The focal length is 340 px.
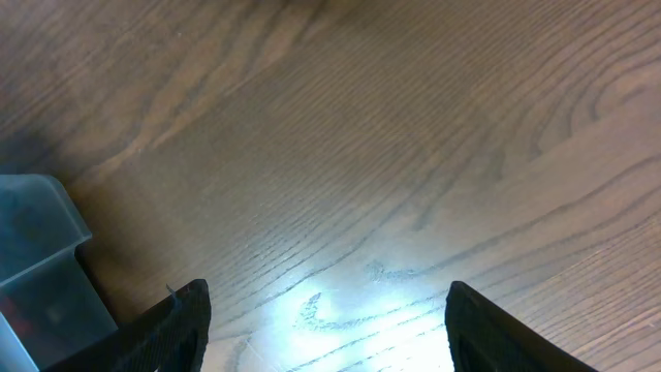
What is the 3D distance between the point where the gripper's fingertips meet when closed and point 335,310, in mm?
213

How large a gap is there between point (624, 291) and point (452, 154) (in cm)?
19.1

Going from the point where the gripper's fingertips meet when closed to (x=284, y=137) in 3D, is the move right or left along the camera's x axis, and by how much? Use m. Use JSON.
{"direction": "left", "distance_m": 0.035}

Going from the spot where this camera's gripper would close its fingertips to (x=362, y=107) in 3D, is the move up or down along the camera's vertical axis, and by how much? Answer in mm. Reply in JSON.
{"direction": "up", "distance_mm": 96}

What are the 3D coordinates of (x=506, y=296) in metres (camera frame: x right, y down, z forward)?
(0.154, 0.096, 0.287)

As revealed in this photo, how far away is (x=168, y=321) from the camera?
0.248 feet

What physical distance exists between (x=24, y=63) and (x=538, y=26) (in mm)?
412

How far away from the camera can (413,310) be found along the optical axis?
0.29 meters

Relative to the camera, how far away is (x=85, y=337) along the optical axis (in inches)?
10.37

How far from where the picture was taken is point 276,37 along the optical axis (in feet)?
0.86

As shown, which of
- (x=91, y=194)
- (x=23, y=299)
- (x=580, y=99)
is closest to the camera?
(x=23, y=299)

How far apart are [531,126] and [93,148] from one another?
1.187ft

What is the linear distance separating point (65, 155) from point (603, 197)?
45.2 cm

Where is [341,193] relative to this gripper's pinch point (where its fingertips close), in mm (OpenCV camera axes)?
(12, -27, 184)

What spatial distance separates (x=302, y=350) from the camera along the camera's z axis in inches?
11.83

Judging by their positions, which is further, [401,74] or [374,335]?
[374,335]

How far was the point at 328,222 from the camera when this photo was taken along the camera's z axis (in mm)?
283

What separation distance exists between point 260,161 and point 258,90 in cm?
5.7

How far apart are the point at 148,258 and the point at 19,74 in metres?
0.18

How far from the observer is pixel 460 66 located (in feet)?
0.86

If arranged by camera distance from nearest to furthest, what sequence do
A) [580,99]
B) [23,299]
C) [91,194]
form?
[23,299] → [580,99] → [91,194]

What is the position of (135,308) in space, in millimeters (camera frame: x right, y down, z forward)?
(-173, 112, 300)

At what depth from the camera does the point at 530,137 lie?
0.27m

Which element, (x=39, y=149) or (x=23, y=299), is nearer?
(x=23, y=299)

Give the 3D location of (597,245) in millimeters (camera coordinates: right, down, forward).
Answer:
(226, 51, 278)

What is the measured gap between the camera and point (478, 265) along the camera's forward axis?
284 mm

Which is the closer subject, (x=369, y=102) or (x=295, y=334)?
(x=369, y=102)
